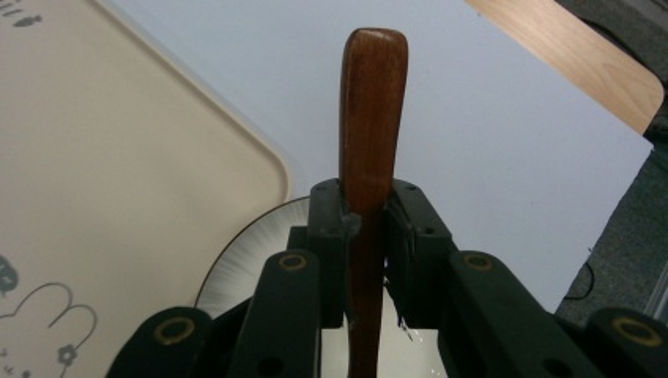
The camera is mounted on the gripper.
pixel (358, 103) distance from lens = 3.4 inches
pixel (358, 181) distance from lens = 3.7 inches
the brown wooden spoon @ (371, 142) distance from lens = 3.5 inches
pixel (501, 194) distance from lens = 11.2 inches
pixel (555, 304) distance from lens = 10.6 inches
pixel (89, 98) distance from lens = 10.1 inches
